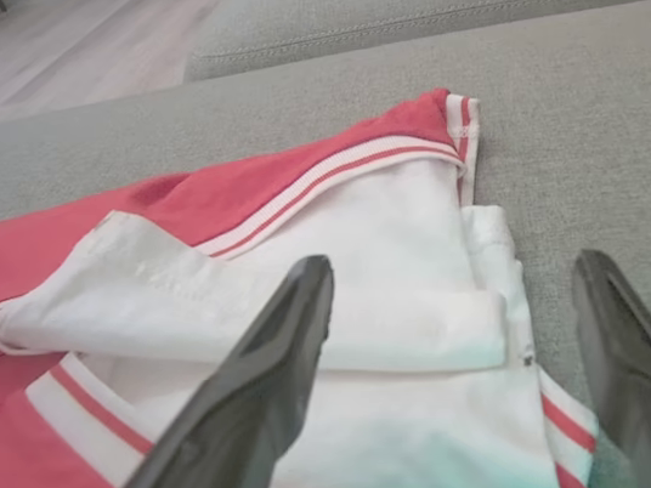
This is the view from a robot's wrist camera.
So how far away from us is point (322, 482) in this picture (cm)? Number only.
14.4
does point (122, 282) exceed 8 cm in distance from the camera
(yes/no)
Yes.
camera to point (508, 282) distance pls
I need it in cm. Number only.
17.4
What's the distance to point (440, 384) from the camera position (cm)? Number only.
15.3
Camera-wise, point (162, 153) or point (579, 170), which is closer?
point (579, 170)
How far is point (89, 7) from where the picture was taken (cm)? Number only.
252.5
